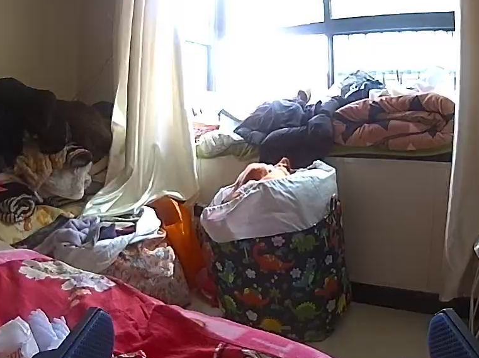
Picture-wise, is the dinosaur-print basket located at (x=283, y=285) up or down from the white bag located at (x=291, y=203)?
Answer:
down
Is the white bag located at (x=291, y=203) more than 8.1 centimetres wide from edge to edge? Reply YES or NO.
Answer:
YES
